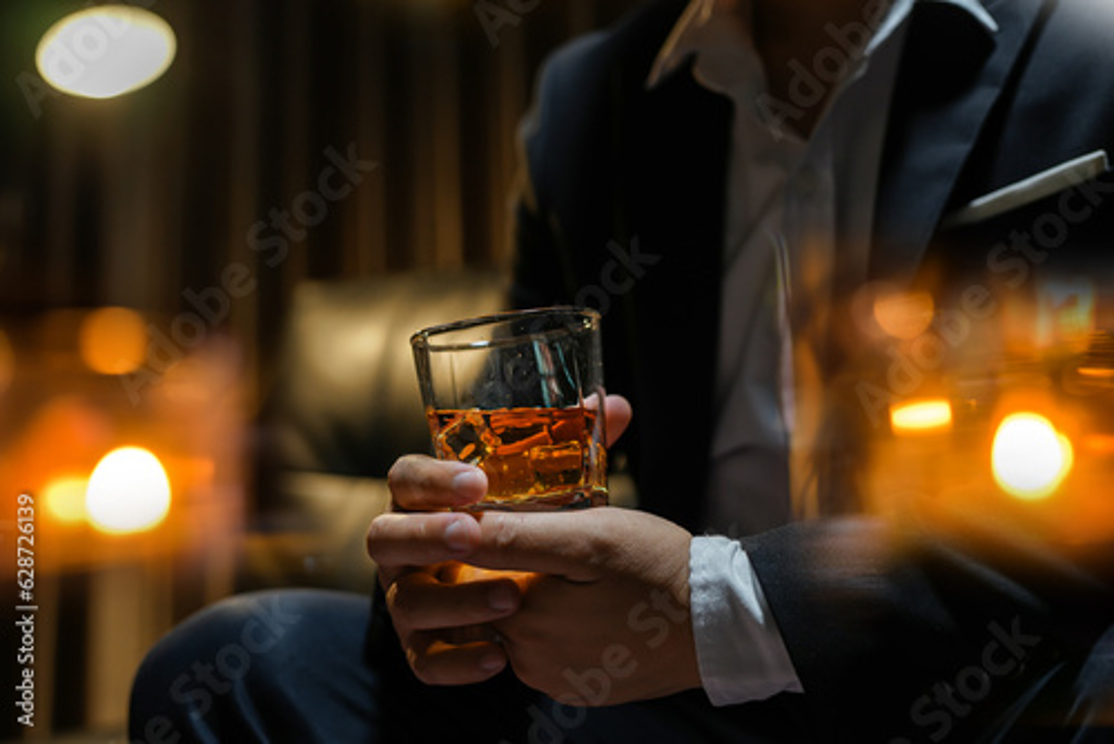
<question>narrower than 4.1 cm, the glass of whiskey near x=520, y=404?</question>
<answer>no</answer>
<question>Report the longest visible dimension of the pocket square near x=1030, y=190.</question>
<answer>about 9.5 cm</answer>
<question>From the camera, how far is the glass of whiskey near x=520, y=404?</question>
<answer>about 42.6 cm</answer>
<question>Which sits further from the lens, the shirt cuff near x=734, y=627 or the pocket square near x=1030, y=190?</question>
<answer>the pocket square</answer>
